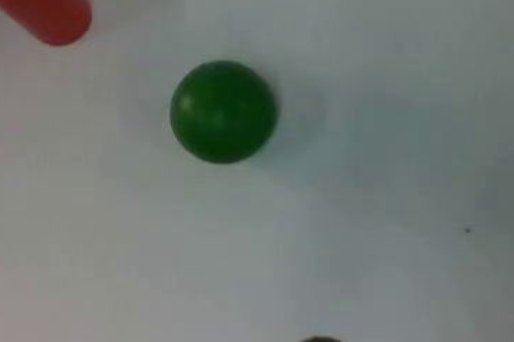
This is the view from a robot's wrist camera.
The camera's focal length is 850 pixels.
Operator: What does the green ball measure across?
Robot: 4.3 centimetres
